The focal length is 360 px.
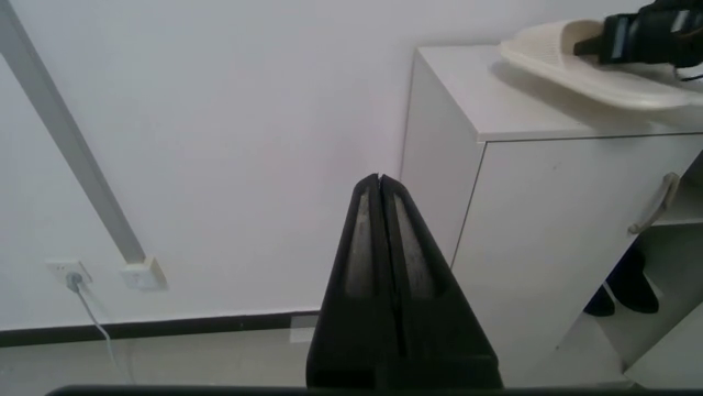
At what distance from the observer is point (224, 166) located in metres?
0.700

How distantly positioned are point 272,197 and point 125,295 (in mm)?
512

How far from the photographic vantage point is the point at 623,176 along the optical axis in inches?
15.89

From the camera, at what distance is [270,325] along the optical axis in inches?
41.12

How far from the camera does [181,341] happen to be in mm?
1037

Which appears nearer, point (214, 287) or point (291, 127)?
point (291, 127)

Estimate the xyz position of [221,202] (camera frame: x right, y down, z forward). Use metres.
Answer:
(-0.272, -0.001, 0.755)

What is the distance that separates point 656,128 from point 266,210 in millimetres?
651

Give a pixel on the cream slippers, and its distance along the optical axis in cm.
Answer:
(581, 66), 38.8 cm

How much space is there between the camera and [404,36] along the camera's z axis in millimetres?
579

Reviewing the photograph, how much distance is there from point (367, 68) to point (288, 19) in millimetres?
146

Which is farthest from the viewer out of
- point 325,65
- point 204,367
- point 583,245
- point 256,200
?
point 204,367

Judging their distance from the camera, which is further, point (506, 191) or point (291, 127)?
point (291, 127)

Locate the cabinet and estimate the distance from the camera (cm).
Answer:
(527, 220), 42.9 cm

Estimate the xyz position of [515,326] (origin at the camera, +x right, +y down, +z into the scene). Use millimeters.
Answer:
(280, 209, 613)

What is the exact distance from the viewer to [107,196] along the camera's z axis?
70.4 cm

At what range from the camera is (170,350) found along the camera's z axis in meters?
1.020

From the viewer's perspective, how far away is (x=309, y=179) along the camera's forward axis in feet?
2.413

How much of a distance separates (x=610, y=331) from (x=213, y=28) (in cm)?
110.3
